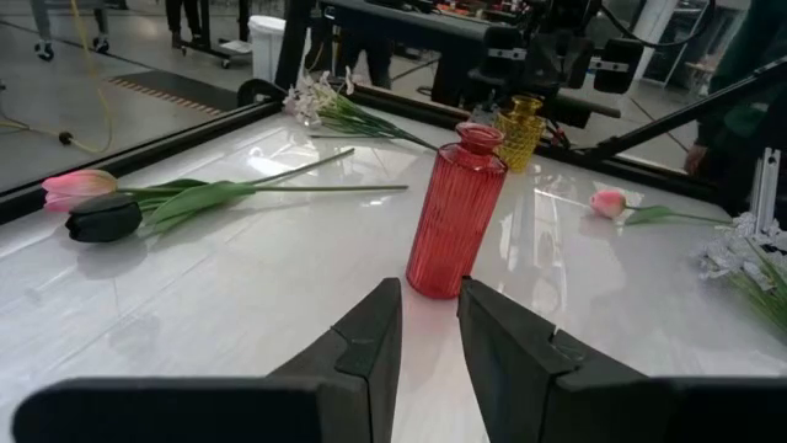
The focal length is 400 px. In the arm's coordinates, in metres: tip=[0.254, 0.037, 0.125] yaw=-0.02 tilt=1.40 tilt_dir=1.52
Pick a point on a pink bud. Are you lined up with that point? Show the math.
Pink bud: at (80, 186)
Going straight down, the gripper lands: below the image
Gap right in the image ~ -0.235 m
Gap up in the image ~ 0.185 m
Image right, in the arm's axes = (cos(yaw), sin(yaw)) = (cos(-0.02), sin(-0.02)) = (1.000, -0.020)
Image up, in the arm's axes = (-sin(yaw), cos(yaw)) = (0.020, 1.000)
Move = gap right * image right + gap up * image up = -0.235 * (1.000, -0.020) + 0.185 * (0.020, 1.000) = (-0.231, 0.190) m
Target = tip + move = (0.254, 0.037) + (-0.231, 0.190) = (0.023, 0.227) m
Length of the move = sqrt((-0.231)**2 + 0.190**2) = 0.299 m
Lined up (within 0.02 m)? 0.299 >= 0.02, so no
